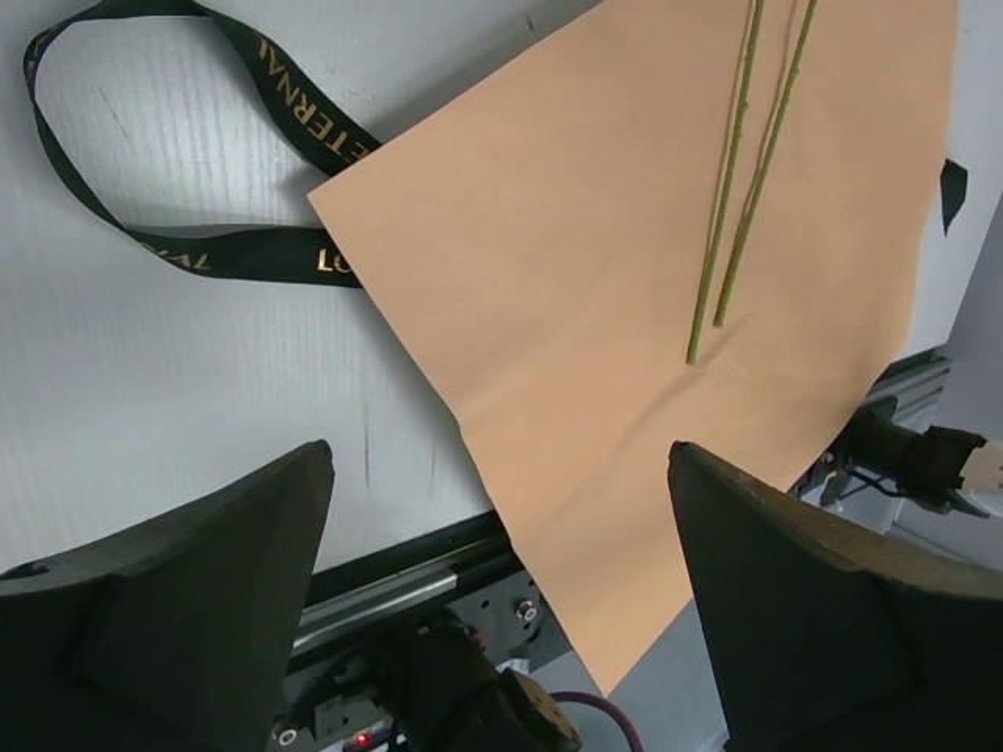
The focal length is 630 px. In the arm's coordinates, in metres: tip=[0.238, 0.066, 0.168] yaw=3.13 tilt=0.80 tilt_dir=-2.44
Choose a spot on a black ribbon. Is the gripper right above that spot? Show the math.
Black ribbon: at (273, 254)
Spot straight below the gripper: (274, 311)
Error right in the picture ~ 0.001 m
Error up in the picture ~ 0.025 m
Picture right, in the arm's axes = (cos(yaw), sin(yaw)) = (cos(3.13), sin(3.13)) = (-1.000, 0.012)
Picture up, in the arm's axes = (-sin(yaw), cos(yaw)) = (-0.012, -1.000)
Move = error right * picture right + error up * picture up = 0.001 * (-1.000, 0.012) + 0.025 * (-0.012, -1.000) = (-0.001, -0.025) m
Goal = tip + move = (0.238, 0.066) + (-0.001, -0.025) = (0.237, 0.041) m
Distance to move = sqrt((-0.001)**2 + (-0.025)**2) = 0.025 m
Lined up (within 0.02 m)? 0.025 >= 0.02, so no
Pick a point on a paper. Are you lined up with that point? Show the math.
Paper: at (524, 235)
Spot straight below the gripper: (274, 311)
Error right in the picture ~ 0.125 m
Error up in the picture ~ 0.020 m
Picture right, in the arm's axes = (cos(yaw), sin(yaw)) = (cos(3.13), sin(3.13)) = (-1.000, 0.012)
Picture up, in the arm's axes = (-sin(yaw), cos(yaw)) = (-0.012, -1.000)
Move = error right * picture right + error up * picture up = 0.125 * (-1.000, 0.012) + 0.020 * (-0.012, -1.000) = (-0.125, -0.018) m
Goal = tip + move = (0.238, 0.066) + (-0.125, -0.018) = (0.113, 0.048) m
Distance to move = sqrt((-0.125)**2 + (-0.018)**2) = 0.126 m
Lined up (within 0.02 m)? 0.126 >= 0.02, so no
